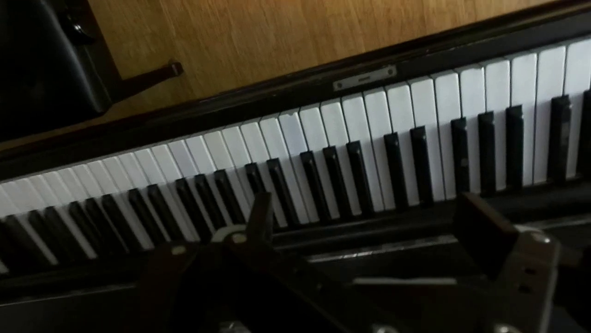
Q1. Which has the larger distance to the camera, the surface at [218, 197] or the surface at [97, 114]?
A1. The surface at [97, 114]

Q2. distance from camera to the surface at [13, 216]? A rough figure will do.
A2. 48 centimeters

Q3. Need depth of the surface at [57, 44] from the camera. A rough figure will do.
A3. 64 centimeters

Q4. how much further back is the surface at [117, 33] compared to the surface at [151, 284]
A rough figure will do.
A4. 97 centimeters

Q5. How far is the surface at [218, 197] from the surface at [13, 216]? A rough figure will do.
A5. 31 centimeters

